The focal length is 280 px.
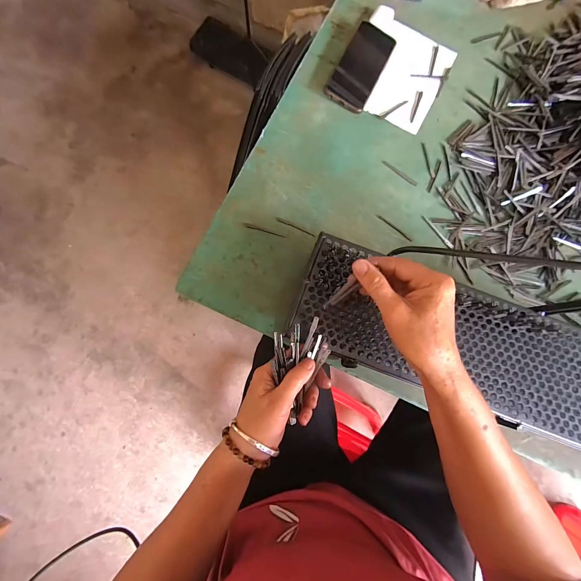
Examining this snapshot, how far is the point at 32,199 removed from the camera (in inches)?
42.79

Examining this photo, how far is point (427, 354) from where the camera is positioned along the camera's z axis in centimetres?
24.1

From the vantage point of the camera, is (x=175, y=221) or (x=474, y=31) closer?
(x=474, y=31)

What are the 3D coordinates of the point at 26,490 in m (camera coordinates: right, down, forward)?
(-0.850, 0.643, 0.907)

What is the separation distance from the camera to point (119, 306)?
1019 millimetres

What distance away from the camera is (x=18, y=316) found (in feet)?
3.180

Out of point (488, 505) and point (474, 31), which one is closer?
point (488, 505)

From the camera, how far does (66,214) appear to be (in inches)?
43.32

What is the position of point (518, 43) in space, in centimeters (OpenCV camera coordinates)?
(43.8, -47.4, 54.1)

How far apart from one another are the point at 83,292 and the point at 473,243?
46.21 inches

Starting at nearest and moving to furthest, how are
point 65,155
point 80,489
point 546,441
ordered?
point 546,441
point 80,489
point 65,155

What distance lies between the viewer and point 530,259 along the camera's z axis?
46.2 cm

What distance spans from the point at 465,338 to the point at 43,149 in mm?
1569

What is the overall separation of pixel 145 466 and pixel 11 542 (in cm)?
49.1

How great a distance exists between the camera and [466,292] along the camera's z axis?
0.363 m

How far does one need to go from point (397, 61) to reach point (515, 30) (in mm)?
264

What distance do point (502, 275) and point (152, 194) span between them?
3.676ft

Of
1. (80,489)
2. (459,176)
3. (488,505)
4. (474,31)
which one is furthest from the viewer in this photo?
(80,489)

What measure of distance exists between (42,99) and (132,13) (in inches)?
20.31

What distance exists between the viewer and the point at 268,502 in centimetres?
36.3

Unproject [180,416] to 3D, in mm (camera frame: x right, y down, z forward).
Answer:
(-373, 428, 957)

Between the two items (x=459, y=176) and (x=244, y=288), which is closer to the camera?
(x=244, y=288)

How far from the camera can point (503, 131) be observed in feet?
1.639
